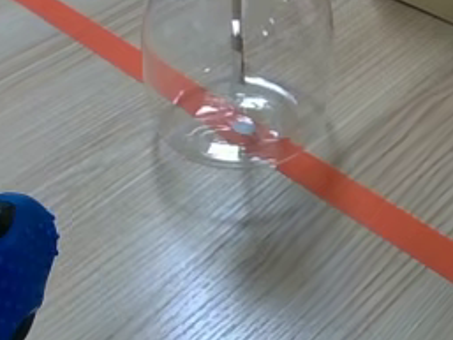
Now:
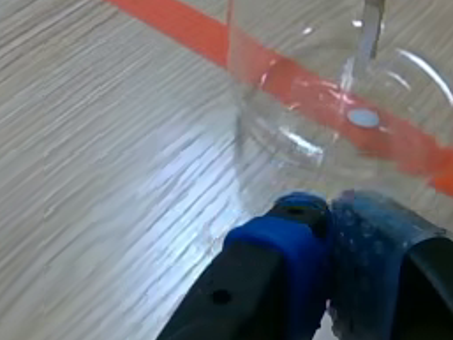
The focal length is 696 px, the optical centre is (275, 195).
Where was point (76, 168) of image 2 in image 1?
[46, 151]
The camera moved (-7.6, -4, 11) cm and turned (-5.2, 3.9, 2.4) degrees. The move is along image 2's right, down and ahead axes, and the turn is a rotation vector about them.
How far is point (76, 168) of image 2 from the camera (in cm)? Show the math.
Match in image 1: (46, 151)
Lens distortion: small
With the camera's turn undone = (46, 151) rotated by (5.2, -3.9, -2.4) degrees = (-13, 96)
Disparity in x = -13 - 76 = -89 px
Pixels from centre = -13 - 275 = -288 px
Depth = (focal length * move right - pixels from centre * move ahead) / disparity = (696 * (-7.6) - (-288) * 11) / (-89) = (-5289.6 - (-3168)) / (-89) = -2121.6 / (-89) = 23.8 cm
